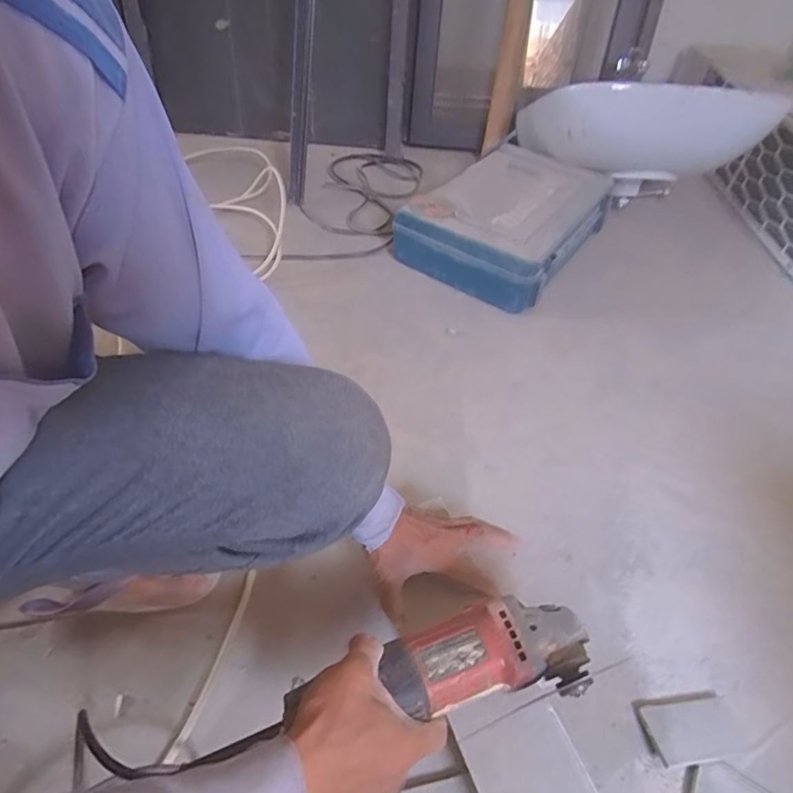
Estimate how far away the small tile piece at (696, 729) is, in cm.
48.7
